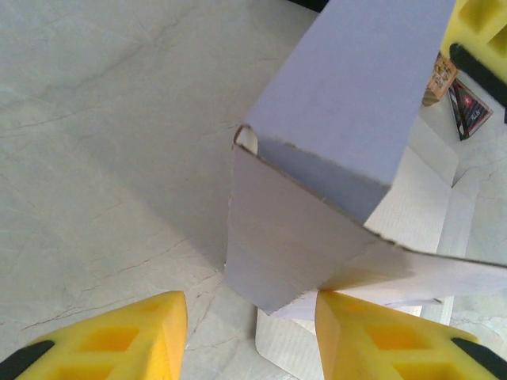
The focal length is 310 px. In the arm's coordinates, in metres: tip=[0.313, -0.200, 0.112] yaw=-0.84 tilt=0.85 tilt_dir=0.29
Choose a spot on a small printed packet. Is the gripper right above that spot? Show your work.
Small printed packet: pixel (466, 107)
Going straight down, the gripper lands at: (178, 298)
Offset right in the picture ≈ 0.290 m
Offset up in the picture ≈ 0.186 m
Picture right, in the arm's axes = (cos(yaw), sin(yaw)) = (cos(-0.84), sin(-0.84)) = (0.667, -0.745)
Picture up, in the arm's axes = (-sin(yaw), cos(yaw)) = (0.745, 0.667)
Move = offset right × picture right + offset up × picture up = 0.290 × (0.667, -0.745) + 0.186 × (0.745, 0.667) = (0.332, -0.092) m
New position = tip + move = (0.313, -0.200) + (0.332, -0.092) = (0.645, -0.292) m
Length of the move = √(0.332² + (-0.092)²) = 0.345 m
Lined up (within 0.02 m)? 0.345 ≥ 0.02, so no
